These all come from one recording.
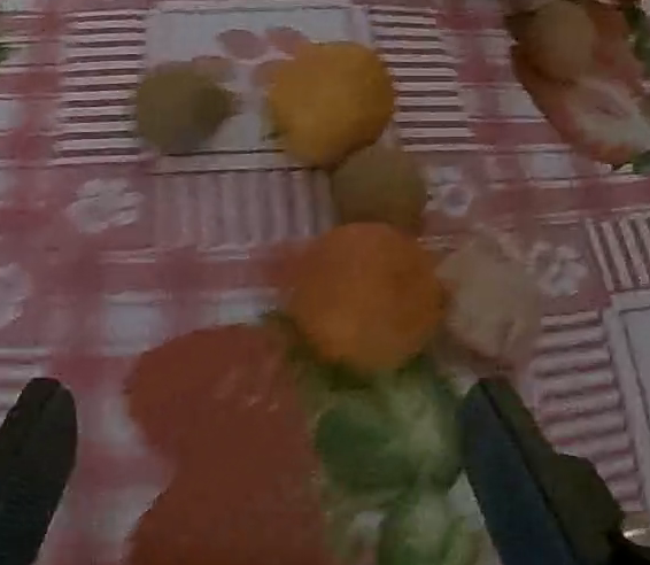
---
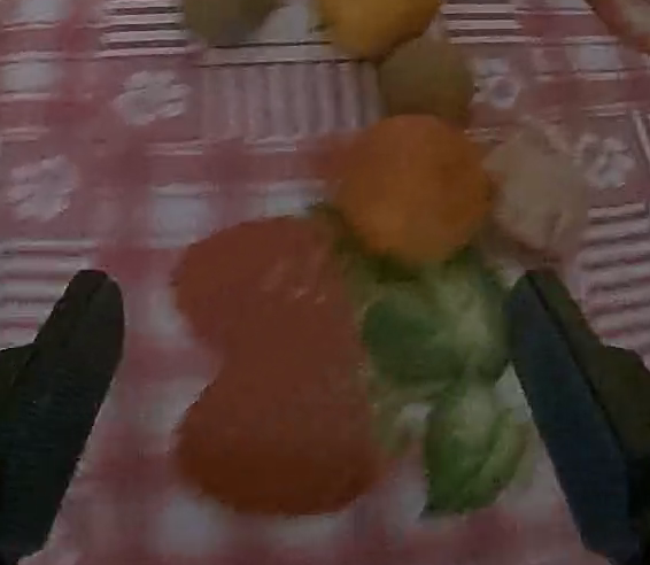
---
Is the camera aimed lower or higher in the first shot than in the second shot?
higher
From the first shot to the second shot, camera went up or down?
down
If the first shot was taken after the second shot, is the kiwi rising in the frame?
no
